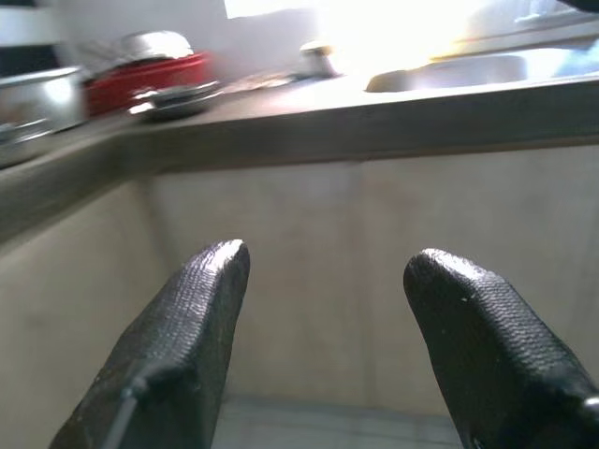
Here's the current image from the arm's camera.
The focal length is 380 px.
the point at (16, 224) depth ... 0.504 m
the point at (302, 295) depth ... 0.813 m
the point at (573, 251) depth ... 0.631 m
the point at (187, 325) depth ... 0.062 m
the point at (532, 362) depth ... 0.058 m
the point at (54, 80) depth ... 0.809 m
camera-to-point at (25, 225) distance ... 0.517 m
